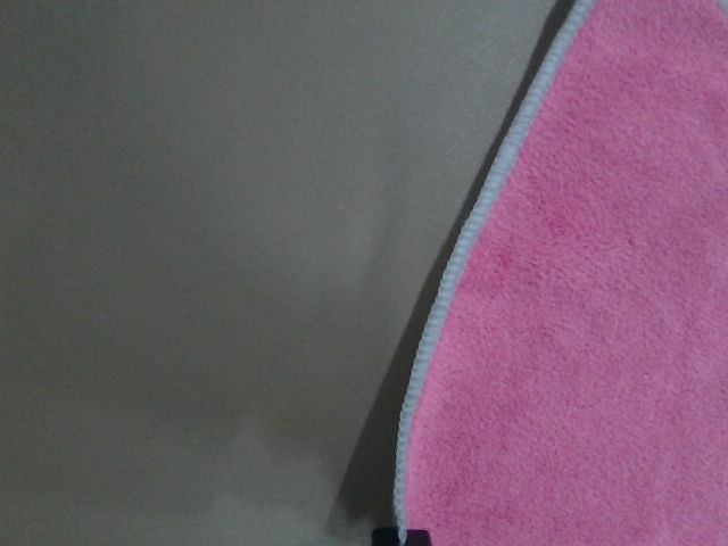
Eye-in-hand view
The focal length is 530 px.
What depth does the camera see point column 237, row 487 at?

Point column 237, row 487 sits about 16.0 cm away.

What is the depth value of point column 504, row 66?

17.7 cm, roughly.

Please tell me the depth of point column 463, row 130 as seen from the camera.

Around 17.4 cm.

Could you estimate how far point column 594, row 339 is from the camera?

It's 18.8 cm away.

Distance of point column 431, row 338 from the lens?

17.2 cm.

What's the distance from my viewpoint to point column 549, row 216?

18.3 cm or so.

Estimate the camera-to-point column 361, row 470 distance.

17.0 cm.

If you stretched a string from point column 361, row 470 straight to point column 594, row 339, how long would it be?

Around 9.4 cm.

